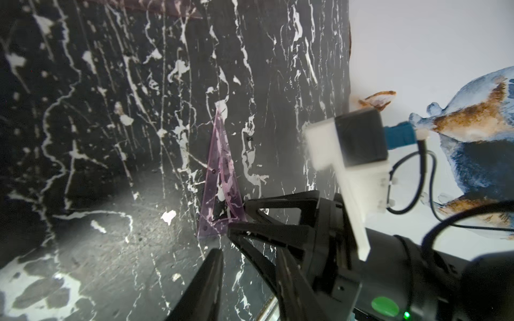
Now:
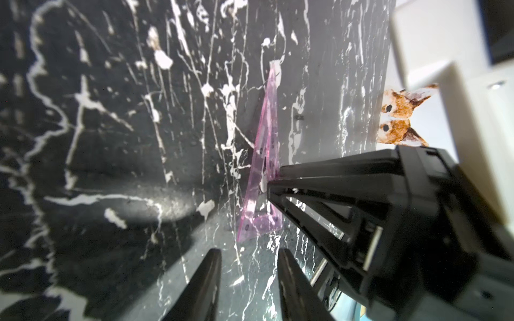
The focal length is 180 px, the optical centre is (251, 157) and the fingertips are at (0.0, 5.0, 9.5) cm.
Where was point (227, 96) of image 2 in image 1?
[179, 134]
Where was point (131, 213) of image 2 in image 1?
[109, 222]
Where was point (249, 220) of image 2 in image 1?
[208, 223]
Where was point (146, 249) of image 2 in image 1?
[122, 247]
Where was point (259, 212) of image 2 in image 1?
[219, 217]
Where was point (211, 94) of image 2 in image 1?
[166, 135]
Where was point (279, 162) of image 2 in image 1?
[234, 175]
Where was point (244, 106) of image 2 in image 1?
[195, 138]
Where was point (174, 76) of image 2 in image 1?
[135, 128]
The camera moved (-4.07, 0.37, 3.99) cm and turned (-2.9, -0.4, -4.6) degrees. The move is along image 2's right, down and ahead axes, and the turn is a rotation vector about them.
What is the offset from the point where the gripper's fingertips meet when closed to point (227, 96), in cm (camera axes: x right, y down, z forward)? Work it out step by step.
In image 1: (179, 134)
Lens distortion: small
Corrected for the turn = (179, 134) rotated by (2.9, 0.4, 4.6) degrees = (182, 119)
Parallax in x = 182 - 227 = -45 px
Pixels from centre = 182 - 251 = -69 px
Depth = (focal length * move right - pixels from centre * move ahead) / parallax = (180 * (-4.07) - (-69) * 3.99) / (-45) = (-732.6 - (-275.31)) / (-45) = -457.29 / (-45) = 10.2 cm
Right of the camera ~ -1.3 cm
Down from the camera ~ -3.2 cm
From the fingertips = (right, down, depth) - fingertips = (-1.3, -3.2, 10.2) - (0.0, 5.0, 9.5) = (-1.3, -8.2, 0.7) cm
Is that point where the fingertips would close? no
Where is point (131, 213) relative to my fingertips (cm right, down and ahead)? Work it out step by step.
In image 1: (109, 222)
Lens distortion: small
Corrected for the turn = (109, 222) rotated by (2.9, 0.4, 4.6) degrees = (109, 200)
Parallax in x = 109 - 131 = -22 px
Pixels from centre = 109 - 251 = -142 px
Depth = (focal length * move right - pixels from centre * move ahead) / parallax = (180 * (-4.07) - (-142) * 3.99) / (-22) = (-732.6 - (-566.58)) / (-22) = -166.02 / (-22) = 7.5 cm
Right of the camera ~ -5.0 cm
Down from the camera ~ 2.2 cm
From the fingertips = (right, down, depth) - fingertips = (-5.0, 2.2, 7.5) - (0.0, 5.0, 9.5) = (-5.0, -2.8, -2.0) cm
Is that point where the fingertips would close? no
